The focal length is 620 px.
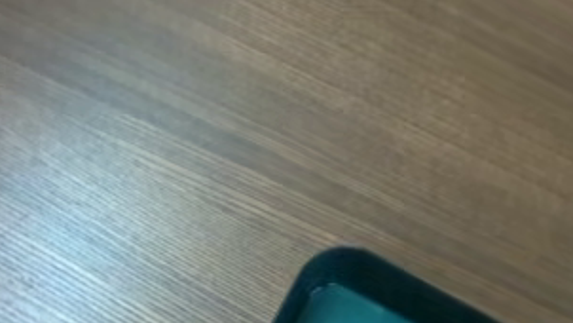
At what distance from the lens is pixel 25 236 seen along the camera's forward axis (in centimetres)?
31.3

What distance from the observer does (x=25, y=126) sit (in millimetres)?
339

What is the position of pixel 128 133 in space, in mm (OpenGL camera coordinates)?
(-84, 14, -343)

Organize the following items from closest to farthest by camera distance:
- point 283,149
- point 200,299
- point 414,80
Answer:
point 200,299 < point 283,149 < point 414,80

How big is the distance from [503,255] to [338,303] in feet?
0.323

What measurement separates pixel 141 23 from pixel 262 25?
2.76 inches

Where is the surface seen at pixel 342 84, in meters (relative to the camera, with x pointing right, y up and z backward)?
(0.034, 0.045, -0.368)

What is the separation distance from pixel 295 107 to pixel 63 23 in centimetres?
13.9

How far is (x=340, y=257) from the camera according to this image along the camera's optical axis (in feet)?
0.943

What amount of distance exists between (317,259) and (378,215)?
2.41 inches

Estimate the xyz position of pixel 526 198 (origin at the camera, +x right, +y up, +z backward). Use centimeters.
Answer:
(13.9, -2.1, -34.5)

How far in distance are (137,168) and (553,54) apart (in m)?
0.267

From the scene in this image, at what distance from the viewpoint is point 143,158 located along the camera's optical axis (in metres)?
0.337

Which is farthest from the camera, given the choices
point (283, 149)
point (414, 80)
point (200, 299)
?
point (414, 80)

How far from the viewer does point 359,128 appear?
35.6cm

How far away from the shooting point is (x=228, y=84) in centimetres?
36.1

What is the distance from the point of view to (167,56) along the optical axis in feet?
1.199

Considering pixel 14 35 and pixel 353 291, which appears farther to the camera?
pixel 14 35

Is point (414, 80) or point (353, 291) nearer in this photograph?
point (353, 291)

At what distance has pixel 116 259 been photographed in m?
0.312

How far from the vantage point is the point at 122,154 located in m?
0.337

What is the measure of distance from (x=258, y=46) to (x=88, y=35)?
0.096 m

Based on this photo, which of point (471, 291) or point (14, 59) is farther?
point (14, 59)
